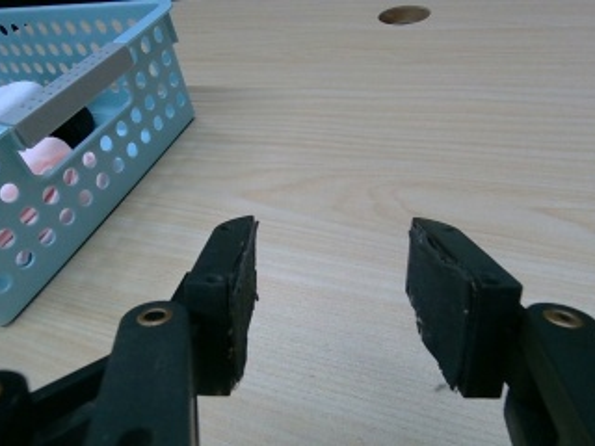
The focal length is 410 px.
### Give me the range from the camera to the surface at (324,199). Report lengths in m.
0.229 meters

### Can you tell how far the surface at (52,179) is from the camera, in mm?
204 millimeters

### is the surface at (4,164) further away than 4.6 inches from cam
Yes

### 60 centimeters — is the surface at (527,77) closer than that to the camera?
Yes

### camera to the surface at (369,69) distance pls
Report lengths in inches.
12.9 inches

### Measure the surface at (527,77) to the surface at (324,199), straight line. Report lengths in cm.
18.1 centimeters

